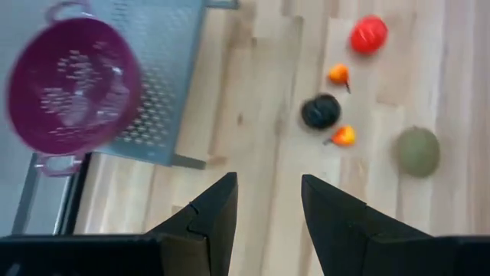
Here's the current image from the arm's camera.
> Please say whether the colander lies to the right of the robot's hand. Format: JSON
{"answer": false}
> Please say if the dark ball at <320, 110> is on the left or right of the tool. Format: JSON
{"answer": "right"}
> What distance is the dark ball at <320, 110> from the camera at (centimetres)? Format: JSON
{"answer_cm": 35.3}
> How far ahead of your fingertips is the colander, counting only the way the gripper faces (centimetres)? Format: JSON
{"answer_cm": 20.1}
